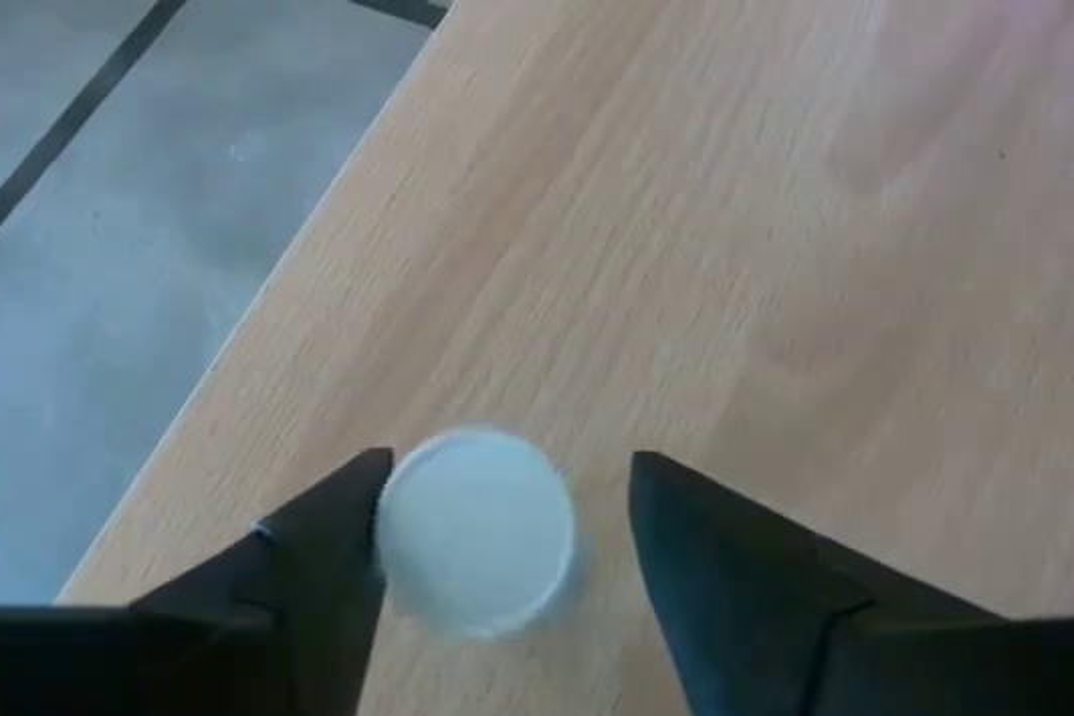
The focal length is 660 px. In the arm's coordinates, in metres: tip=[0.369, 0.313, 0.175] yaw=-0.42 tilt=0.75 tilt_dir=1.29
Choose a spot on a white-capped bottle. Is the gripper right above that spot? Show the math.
White-capped bottle: at (475, 529)
Going straight down, the gripper lands at: (525, 482)
Offset right in the image: about -0.006 m
Offset up in the image: about -0.011 m
Image right, in the arm's axes = (cos(yaw), sin(yaw)) = (cos(-0.42), sin(-0.42)) = (0.913, -0.408)
Image up, in the arm's axes = (-sin(yaw), cos(yaw)) = (0.408, 0.913)
Move = offset right * image right + offset up * image up = -0.006 * (0.913, -0.408) + (-0.011) * (0.408, 0.913) = (-0.010, -0.008) m
Goal = tip + move = (0.369, 0.313) + (-0.010, -0.008) = (0.359, 0.305) m
Length of the move = sqrt((-0.010)^2 + (-0.008)^2) = 0.013 m
Lined up (within 0.02 m)? 0.013 < 0.02, so yes
